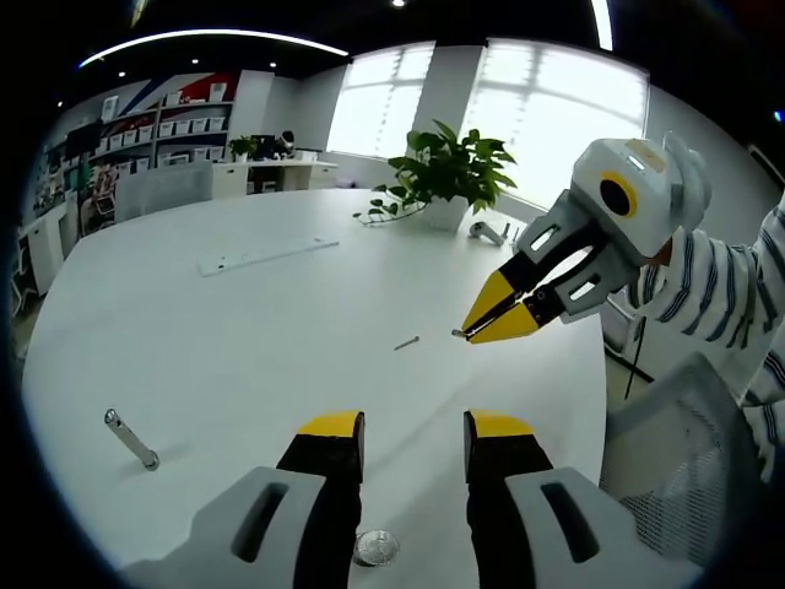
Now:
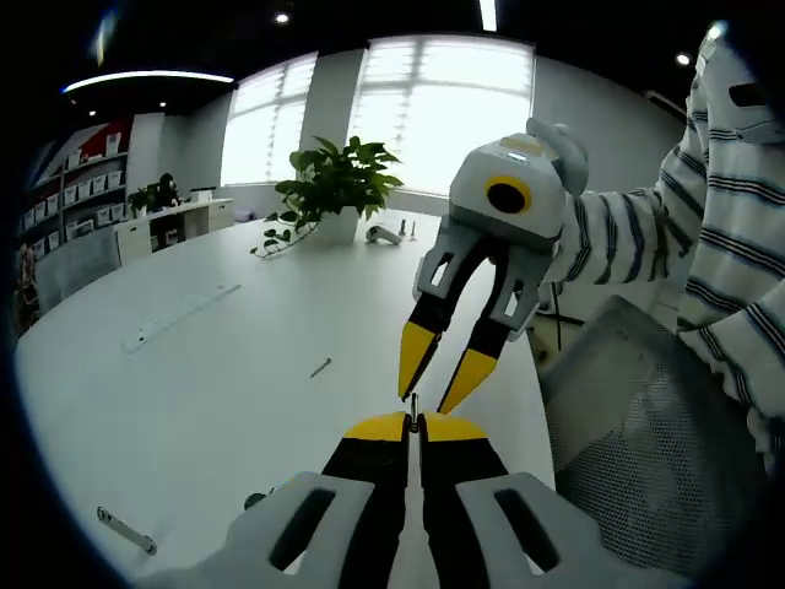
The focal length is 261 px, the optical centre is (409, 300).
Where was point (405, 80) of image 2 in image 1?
[522, 85]
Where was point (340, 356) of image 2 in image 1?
[427, 336]
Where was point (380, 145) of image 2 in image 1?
[500, 143]
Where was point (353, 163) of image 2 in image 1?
[471, 155]
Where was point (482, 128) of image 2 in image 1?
hidden
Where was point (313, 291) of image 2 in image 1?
[410, 268]
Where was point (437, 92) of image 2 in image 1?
[553, 103]
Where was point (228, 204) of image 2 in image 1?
[332, 169]
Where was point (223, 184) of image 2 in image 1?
[329, 150]
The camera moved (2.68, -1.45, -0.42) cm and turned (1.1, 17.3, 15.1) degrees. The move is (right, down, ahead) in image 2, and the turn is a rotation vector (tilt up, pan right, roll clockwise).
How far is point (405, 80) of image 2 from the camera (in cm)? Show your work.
In image 1: (522, 85)
Lens distortion: too large to triangulate
Depth by eye ≈ 187.8 cm
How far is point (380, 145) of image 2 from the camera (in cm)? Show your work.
In image 1: (500, 143)
Lens distortion: too large to triangulate
Depth by eye ≈ 68.4 cm
